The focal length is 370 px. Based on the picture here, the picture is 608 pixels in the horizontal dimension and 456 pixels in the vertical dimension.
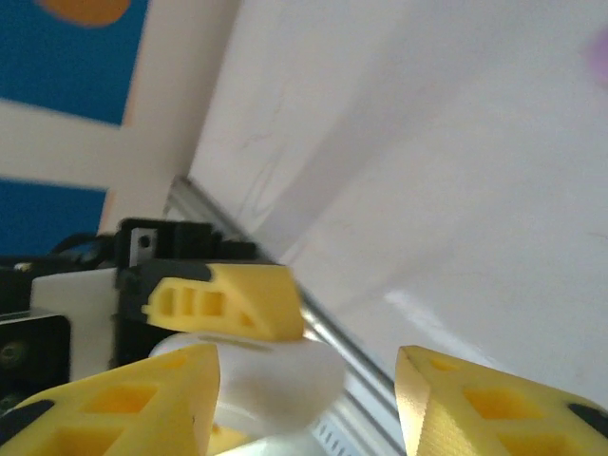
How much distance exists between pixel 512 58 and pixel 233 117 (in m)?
0.445

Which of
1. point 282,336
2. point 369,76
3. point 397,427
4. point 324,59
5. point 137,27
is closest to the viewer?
point 282,336

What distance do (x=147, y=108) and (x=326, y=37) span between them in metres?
0.379

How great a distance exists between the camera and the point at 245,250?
0.193 meters

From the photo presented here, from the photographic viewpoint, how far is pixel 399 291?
403 mm

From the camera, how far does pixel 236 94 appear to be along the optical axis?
25.55 inches

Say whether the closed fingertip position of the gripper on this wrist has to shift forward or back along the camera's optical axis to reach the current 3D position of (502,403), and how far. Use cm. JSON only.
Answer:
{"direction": "back", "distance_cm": 2.4}

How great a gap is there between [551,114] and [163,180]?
2.267ft

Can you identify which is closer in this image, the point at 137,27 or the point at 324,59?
the point at 324,59

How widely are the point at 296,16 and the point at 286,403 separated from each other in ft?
1.861

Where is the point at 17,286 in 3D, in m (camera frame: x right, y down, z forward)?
(-0.115, 0.024, 0.149)

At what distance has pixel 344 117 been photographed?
0.470 meters

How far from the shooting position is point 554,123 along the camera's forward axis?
1.008ft

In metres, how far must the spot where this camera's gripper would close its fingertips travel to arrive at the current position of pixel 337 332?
0.383

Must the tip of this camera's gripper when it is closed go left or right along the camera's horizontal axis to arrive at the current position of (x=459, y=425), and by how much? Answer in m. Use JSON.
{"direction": "right", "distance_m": 0.023}

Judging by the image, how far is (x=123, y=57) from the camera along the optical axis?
63.1 centimetres

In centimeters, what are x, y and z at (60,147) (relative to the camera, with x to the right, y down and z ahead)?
(-41.7, -13.9, 63.8)

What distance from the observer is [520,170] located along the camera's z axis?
32.4 cm

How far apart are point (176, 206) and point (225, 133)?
21.2cm

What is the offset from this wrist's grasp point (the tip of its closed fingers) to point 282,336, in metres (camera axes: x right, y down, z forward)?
(-0.008, 0.002, 0.028)

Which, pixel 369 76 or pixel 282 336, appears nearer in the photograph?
pixel 282 336

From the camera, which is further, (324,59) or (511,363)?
(324,59)

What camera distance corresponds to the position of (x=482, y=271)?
13.48 inches

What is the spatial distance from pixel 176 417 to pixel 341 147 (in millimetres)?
434

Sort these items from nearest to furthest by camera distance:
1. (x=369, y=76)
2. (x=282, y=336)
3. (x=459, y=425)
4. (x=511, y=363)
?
(x=459, y=425) < (x=282, y=336) < (x=511, y=363) < (x=369, y=76)

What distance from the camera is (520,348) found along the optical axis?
0.317 meters

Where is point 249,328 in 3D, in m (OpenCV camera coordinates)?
(-0.017, 0.033, 0.124)
